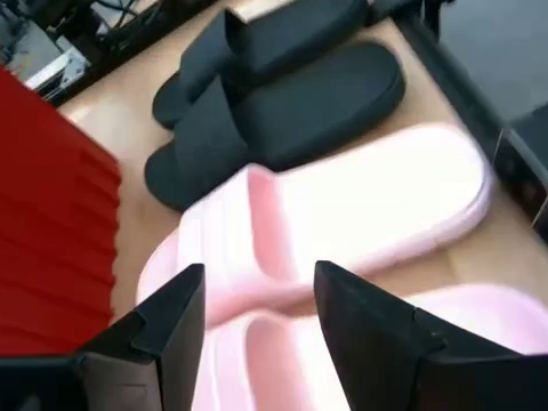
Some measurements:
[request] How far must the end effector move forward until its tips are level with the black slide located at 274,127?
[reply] 21 centimeters
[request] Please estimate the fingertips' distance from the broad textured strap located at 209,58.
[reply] 28 centimeters
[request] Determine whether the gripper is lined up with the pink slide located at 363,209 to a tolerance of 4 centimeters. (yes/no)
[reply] no
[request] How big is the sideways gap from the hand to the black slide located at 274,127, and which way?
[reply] right by 3 centimeters
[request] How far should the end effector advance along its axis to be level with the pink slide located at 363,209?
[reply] 12 centimeters
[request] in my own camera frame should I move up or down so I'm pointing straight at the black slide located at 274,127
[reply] up
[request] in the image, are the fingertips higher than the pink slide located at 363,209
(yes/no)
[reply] no
